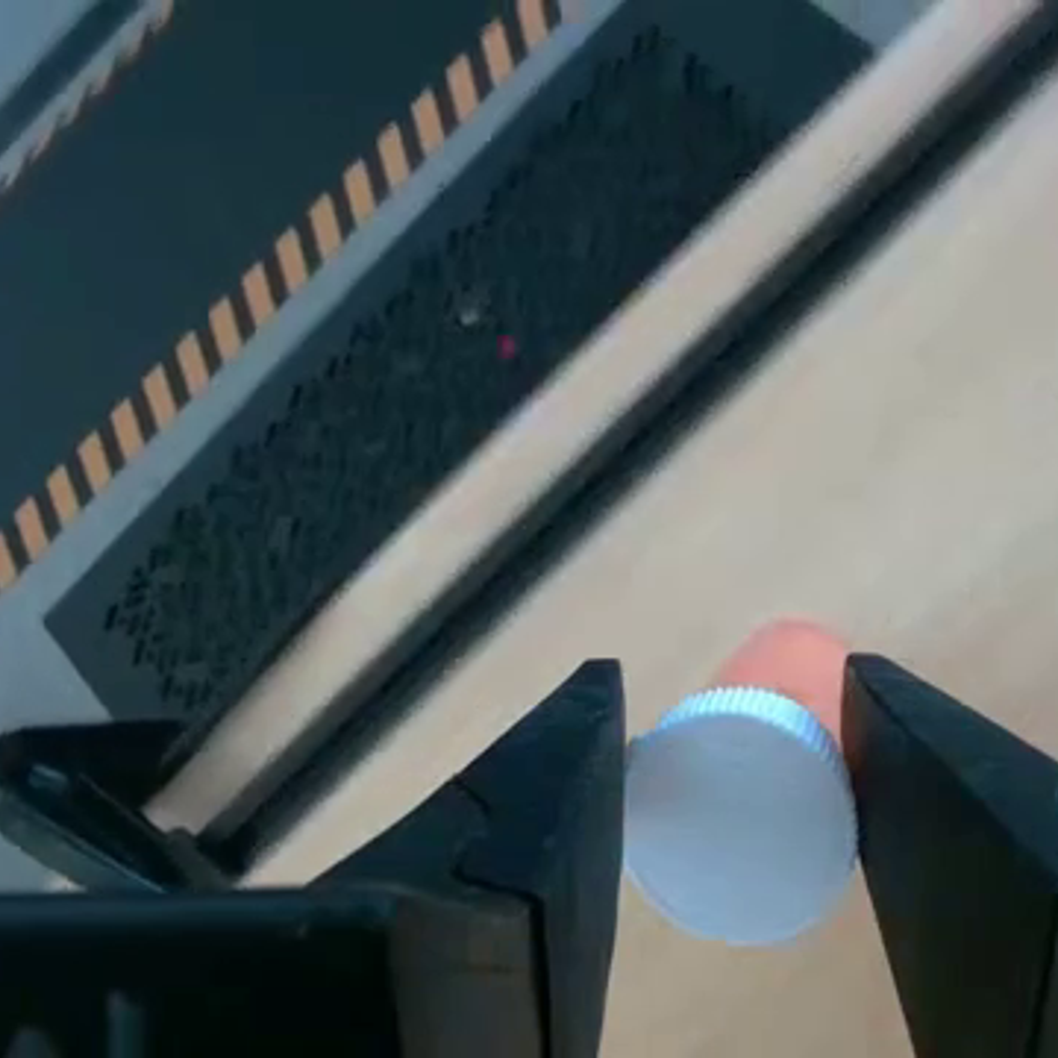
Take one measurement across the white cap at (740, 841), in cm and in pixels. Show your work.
Physical span ~ 2.7 cm
Edge pixels: (740, 689), (740, 944)
Span in the image = 944 - 689 = 255 px
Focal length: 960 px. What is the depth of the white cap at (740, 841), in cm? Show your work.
Distance from the camera = focal length * physical span / span in the image = 960 * 2.7 / 255 = 10.2 cm
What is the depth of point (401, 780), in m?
0.194
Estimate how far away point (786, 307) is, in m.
0.204
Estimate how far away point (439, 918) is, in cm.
4.3
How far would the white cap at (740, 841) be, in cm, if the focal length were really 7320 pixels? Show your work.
Distance from the camera = focal length * physical span / span in the image = 7320 * 2.7 / 255 = 77.5 cm
